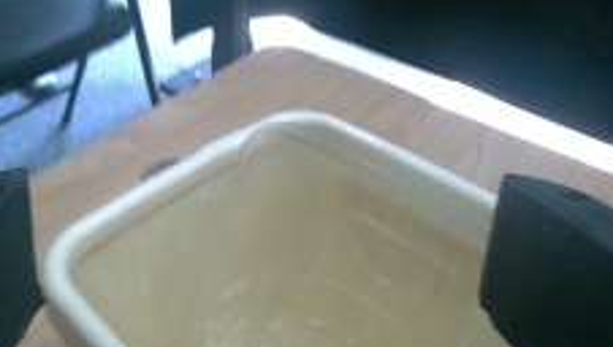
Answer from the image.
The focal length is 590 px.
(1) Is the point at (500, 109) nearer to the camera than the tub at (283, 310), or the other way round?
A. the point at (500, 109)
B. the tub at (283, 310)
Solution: B. the tub at (283, 310)
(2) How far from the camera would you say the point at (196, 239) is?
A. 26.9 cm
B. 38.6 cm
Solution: A. 26.9 cm
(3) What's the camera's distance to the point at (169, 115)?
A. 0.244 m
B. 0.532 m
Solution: B. 0.532 m
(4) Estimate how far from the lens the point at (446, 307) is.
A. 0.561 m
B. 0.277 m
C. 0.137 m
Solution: B. 0.277 m
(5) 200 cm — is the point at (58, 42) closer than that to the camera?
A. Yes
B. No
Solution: A. Yes
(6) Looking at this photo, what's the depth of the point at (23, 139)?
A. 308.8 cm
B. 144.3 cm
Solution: B. 144.3 cm
